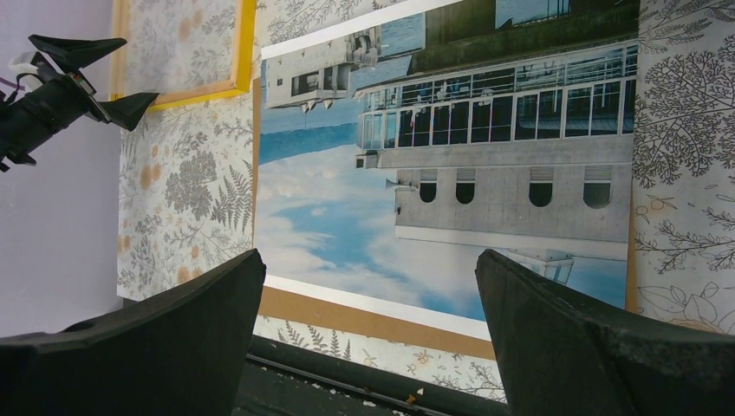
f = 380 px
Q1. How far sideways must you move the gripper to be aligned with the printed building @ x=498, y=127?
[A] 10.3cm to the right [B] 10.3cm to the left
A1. A

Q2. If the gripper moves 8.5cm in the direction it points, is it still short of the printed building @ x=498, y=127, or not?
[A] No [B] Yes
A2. B

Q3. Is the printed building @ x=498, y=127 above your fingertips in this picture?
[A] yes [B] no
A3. A

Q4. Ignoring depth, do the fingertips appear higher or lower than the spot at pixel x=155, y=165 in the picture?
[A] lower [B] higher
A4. A

